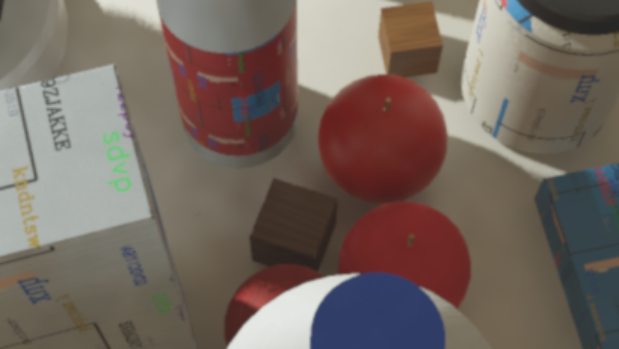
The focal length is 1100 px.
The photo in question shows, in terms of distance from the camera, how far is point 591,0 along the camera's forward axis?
49.4 cm

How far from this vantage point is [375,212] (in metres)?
0.538

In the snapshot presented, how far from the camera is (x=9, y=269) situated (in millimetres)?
357

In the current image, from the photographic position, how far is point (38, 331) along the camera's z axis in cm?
41.2

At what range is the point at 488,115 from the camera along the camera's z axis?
59.4 cm

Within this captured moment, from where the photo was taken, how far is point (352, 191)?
0.564 m

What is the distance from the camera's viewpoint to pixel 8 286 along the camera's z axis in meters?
0.368
